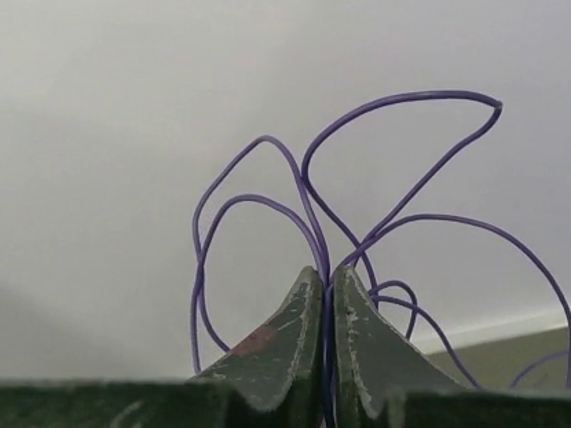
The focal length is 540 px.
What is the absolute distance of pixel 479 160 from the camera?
2.114ft

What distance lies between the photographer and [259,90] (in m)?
0.618

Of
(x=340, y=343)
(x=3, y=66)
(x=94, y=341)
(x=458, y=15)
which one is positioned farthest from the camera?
(x=94, y=341)

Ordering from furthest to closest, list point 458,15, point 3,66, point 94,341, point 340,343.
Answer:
1. point 94,341
2. point 3,66
3. point 458,15
4. point 340,343

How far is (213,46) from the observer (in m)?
0.592

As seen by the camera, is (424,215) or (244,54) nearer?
(244,54)

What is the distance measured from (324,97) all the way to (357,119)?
1.86 inches

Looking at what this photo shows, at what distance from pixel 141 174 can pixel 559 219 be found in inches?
21.70

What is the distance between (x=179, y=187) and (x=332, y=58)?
0.263 meters

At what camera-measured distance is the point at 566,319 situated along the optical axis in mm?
769

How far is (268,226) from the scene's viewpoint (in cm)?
74.0

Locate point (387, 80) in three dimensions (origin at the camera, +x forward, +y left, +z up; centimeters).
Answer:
(59.5, -11.4, 15.0)

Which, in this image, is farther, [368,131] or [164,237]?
[164,237]

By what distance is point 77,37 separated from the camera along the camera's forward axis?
0.602 meters

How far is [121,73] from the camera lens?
2.043ft

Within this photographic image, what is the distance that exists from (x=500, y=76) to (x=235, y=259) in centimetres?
43.0

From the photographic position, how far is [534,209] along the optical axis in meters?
0.681

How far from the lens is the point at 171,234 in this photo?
30.08 inches

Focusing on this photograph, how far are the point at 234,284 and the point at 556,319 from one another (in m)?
0.487

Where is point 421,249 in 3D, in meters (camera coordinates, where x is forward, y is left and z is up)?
(0.742, -0.191, -0.050)

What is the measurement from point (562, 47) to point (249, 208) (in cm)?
42.3

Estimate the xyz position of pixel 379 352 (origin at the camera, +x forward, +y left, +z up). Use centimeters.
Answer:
(8.8, -1.5, -2.3)

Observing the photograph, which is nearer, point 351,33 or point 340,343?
point 340,343
